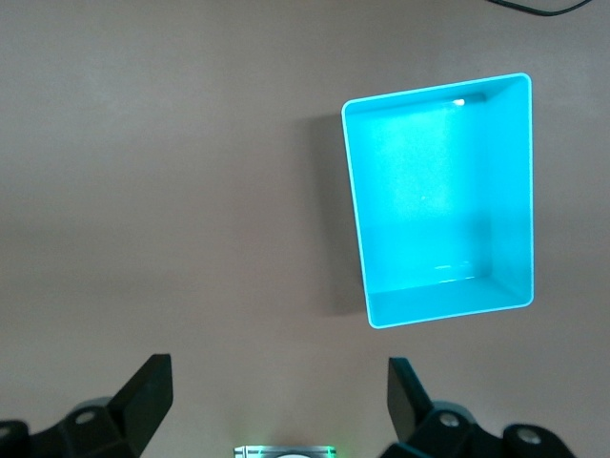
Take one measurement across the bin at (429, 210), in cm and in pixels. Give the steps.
True size ≈ 25.0 cm
Edges: (354, 213), (533, 189)
Apparent size = √((533 - 354)² + (213 - 189)²) = 181 px
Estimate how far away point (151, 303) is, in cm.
63.5
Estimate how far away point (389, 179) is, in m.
0.586
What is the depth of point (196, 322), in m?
0.643
